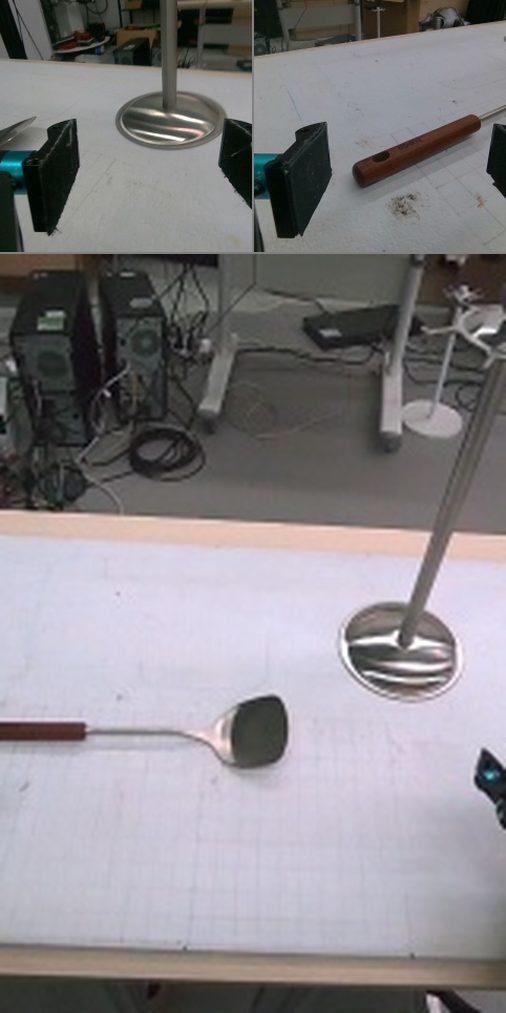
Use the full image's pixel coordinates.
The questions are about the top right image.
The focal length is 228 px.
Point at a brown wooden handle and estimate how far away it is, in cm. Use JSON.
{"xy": [416, 148], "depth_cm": 17.9}
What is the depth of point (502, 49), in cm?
43.0
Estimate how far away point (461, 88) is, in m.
0.295
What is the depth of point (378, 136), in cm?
21.1
